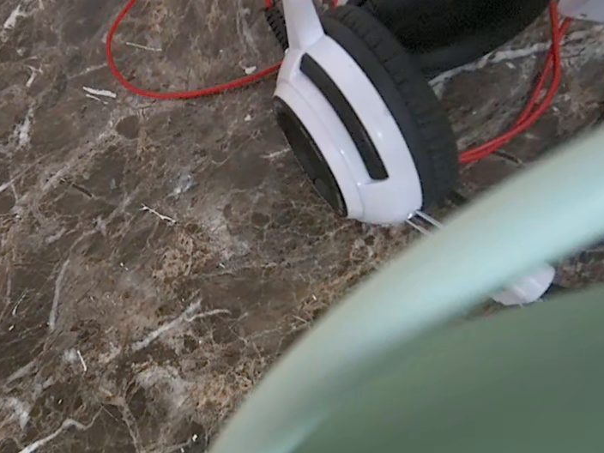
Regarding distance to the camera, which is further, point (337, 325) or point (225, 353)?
point (225, 353)

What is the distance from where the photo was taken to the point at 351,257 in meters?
0.329

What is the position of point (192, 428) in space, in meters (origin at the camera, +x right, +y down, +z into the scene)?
(-0.061, 0.103, 0.311)

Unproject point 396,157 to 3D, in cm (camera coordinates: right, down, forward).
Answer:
(3.7, -2.7, 25.3)

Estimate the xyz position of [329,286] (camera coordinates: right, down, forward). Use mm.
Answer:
(12, 30, 326)

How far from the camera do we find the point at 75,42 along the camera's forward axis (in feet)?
1.259

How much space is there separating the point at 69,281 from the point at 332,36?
20.8 centimetres

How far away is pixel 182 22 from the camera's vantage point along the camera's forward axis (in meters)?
0.379

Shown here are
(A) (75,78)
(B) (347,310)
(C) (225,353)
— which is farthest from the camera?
(A) (75,78)

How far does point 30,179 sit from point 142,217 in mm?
87

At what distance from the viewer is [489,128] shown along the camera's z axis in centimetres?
34.2

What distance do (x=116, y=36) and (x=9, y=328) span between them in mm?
197

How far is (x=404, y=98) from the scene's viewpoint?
9.76 inches

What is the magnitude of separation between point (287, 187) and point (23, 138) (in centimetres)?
18.6

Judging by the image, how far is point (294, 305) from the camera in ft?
1.064

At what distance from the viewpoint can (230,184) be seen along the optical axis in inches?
13.63

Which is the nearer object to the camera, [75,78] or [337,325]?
[337,325]

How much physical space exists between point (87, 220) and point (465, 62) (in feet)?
0.784

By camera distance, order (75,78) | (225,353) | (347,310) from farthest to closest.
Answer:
1. (75,78)
2. (225,353)
3. (347,310)

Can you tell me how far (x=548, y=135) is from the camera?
1.113ft

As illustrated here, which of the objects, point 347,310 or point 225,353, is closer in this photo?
point 347,310

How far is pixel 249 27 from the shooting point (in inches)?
14.69

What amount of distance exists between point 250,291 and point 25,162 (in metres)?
0.177
